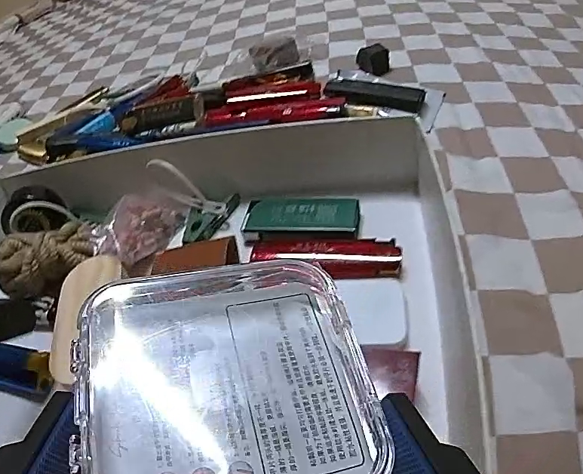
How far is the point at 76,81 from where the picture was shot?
57.7 cm

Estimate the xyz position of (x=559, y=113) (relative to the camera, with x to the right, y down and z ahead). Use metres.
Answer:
(0.217, -0.102, 0.322)

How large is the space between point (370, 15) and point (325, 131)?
334mm

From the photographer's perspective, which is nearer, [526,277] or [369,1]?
[526,277]

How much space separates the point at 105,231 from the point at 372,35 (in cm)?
36.3

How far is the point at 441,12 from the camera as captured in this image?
500 millimetres

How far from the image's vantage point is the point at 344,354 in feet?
0.393

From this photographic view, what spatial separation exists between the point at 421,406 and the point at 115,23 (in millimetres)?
795

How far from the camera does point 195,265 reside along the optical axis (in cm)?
23.6

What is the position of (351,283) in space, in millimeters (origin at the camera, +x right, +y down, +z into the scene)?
(30, 23, 231)

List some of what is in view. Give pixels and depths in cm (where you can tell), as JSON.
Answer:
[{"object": "white box", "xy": [228, 151], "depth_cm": 28.8}, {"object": "clear plastic case", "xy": [228, 400]}]

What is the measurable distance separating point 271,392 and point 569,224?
21.8cm

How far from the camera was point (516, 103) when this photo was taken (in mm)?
339

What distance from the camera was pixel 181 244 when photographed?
11.04 inches

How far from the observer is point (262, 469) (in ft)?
0.315

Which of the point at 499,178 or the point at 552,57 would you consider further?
the point at 552,57

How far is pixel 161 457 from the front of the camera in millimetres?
96

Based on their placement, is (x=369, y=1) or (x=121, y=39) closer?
(x=369, y=1)
